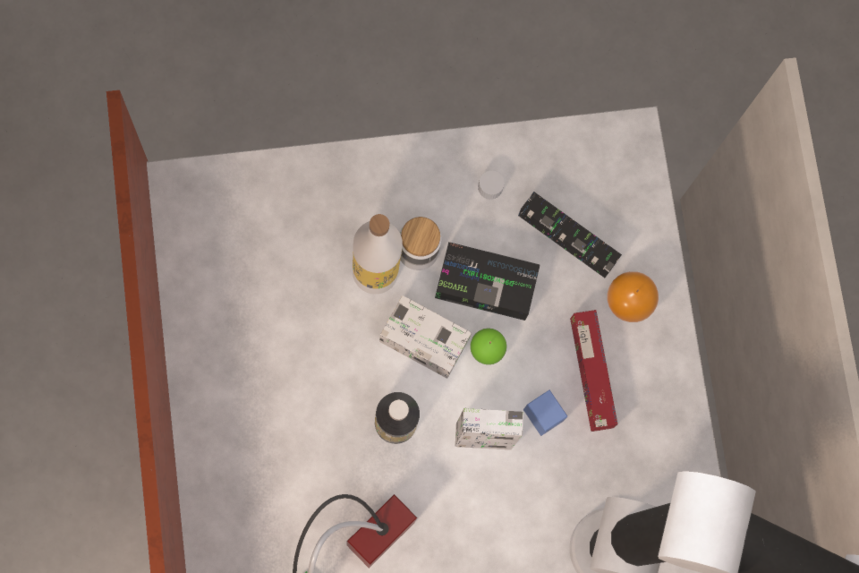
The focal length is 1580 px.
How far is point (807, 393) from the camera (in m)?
2.675
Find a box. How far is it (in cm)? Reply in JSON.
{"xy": [424, 337], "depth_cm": 253.4}
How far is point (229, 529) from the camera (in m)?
2.510
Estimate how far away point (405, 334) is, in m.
2.533
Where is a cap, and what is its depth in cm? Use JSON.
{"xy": [490, 184], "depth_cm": 263.3}
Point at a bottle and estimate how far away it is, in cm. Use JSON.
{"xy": [396, 417], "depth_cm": 242.1}
